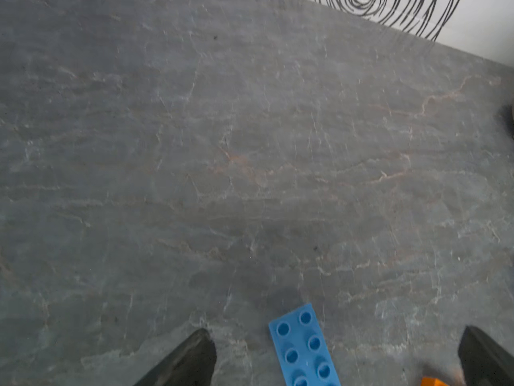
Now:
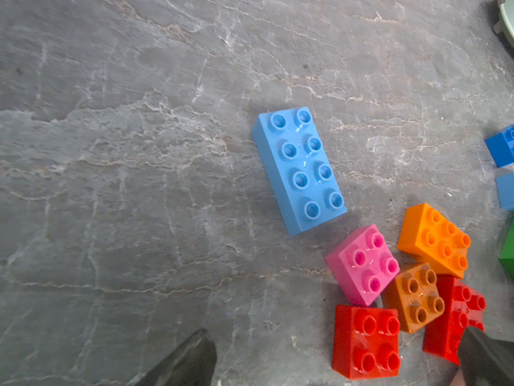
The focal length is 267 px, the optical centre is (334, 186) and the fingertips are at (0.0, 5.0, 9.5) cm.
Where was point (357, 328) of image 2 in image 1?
out of view
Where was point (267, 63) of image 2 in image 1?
[282, 257]
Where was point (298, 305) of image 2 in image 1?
out of view
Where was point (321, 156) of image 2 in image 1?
[322, 351]
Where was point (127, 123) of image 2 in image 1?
[177, 342]
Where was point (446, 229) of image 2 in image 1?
out of view
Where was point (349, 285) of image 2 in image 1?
out of view
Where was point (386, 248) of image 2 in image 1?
out of view
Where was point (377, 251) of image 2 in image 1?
out of view
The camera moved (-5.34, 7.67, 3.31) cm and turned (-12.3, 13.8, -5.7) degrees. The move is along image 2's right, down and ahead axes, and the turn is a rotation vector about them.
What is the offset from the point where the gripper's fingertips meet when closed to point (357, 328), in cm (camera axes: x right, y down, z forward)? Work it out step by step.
In image 1: out of view, so can't triangulate
Estimated depth ≈ 13.8 cm
Right of the camera ≈ 1.2 cm
Down from the camera ≈ 6.9 cm
Offset = (right, down, depth) − fingertips = (1.2, 6.9, 13.8) − (0.0, 5.0, 9.5) = (1.2, 1.9, 4.3) cm
Would closing now pinch that exact spot? no
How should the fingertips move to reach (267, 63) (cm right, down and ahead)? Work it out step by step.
In image 1: (282, 257)
Lens distortion: small, but non-square pixels can throw off triangulation
Estimated depth ≈ 17.6 cm
Right of the camera ≈ -4.5 cm
Down from the camera ≈ -7.5 cm
Offset = (right, down, depth) − fingertips = (-4.5, -7.5, 17.6) − (0.0, 5.0, 9.5) = (-4.5, -12.5, 8.1) cm
Would closing now pinch that exact spot? no
